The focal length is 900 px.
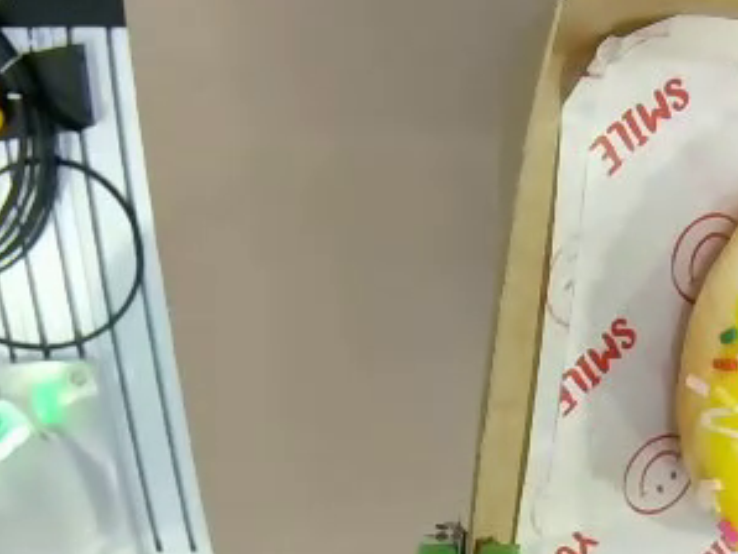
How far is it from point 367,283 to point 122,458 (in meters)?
0.311

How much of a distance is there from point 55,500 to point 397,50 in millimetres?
419

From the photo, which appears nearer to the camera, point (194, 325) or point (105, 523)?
point (194, 325)

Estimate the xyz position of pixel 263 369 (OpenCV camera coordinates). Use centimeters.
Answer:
(-5.9, 5.1, 49.6)

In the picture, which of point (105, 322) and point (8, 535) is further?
point (105, 322)

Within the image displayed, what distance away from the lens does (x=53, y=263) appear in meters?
0.645

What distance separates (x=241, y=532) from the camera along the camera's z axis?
0.527 meters

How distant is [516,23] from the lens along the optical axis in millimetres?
435

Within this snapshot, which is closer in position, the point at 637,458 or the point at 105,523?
the point at 637,458

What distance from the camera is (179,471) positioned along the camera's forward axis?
0.678 meters

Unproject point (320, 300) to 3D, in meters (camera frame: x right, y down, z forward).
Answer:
(-0.026, 0.012, 0.483)

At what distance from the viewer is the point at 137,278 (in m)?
0.641

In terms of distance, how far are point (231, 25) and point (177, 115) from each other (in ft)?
0.179

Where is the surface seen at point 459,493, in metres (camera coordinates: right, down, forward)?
(0.052, 0.125, 0.509)

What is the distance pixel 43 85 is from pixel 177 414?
0.261 meters

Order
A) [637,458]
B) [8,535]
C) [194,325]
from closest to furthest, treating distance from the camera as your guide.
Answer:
1. [637,458]
2. [194,325]
3. [8,535]

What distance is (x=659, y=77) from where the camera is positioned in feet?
0.484

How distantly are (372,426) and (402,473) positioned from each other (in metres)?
0.034

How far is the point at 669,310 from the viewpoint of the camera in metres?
0.160

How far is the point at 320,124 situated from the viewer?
0.458 m

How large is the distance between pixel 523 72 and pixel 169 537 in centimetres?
47.2

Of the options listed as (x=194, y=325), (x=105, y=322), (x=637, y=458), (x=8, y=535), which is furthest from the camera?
(x=105, y=322)

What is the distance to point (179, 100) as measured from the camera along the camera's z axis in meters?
0.459
